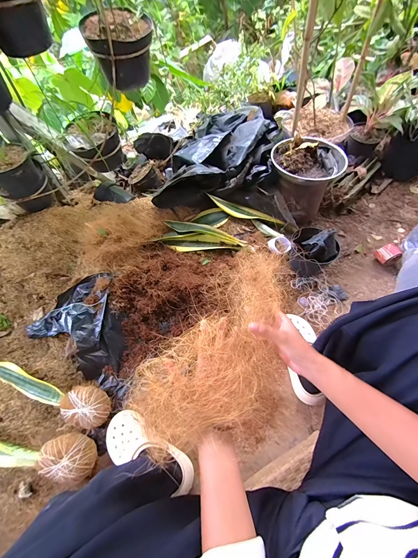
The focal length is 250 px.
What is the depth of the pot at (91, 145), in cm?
83.8
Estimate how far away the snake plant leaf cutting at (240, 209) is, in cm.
95.6
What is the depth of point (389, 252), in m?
0.851
